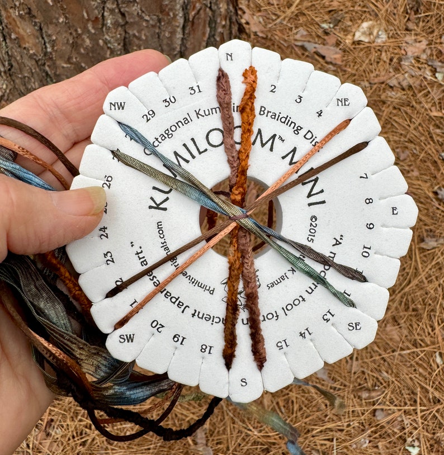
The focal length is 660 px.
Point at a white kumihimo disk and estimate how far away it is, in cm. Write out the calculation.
Location: (304, 216)
Opposite edges: (201, 387), (284, 60)
Apparent size = √((284 − 201)² + (387 − 60)²) = 337 px
Actual size ≈ 10.2 cm
Depth = focal length × actual size ÷ apparent size = 660 × 10.2 ÷ 337 = 20.0 cm
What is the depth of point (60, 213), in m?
0.19
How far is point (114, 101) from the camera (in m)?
0.20
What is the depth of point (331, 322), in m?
0.20
